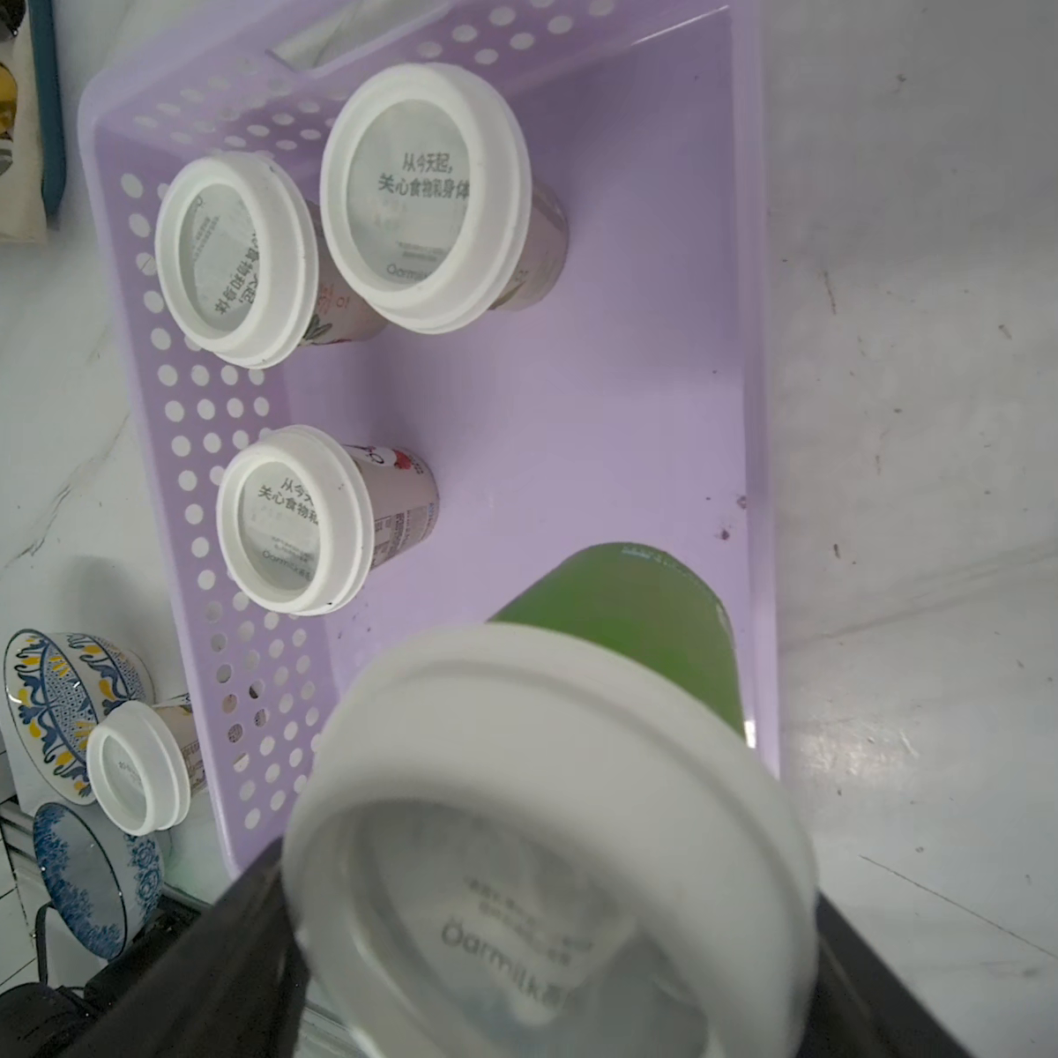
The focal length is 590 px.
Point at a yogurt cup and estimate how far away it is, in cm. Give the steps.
Position in the image: (450, 233)
Edges: (330, 252), (527, 152)
Size in pixels = √((527 − 330)² + (252 − 152)²) = 221 px
Physical size ≈ 6.9 cm
Distance from the camera = focal length × physical size ÷ size in pixels = 590 × 6.9 ÷ 221 = 18.4 cm
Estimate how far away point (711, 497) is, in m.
0.231
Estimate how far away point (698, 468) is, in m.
0.231
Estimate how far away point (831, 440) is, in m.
0.211
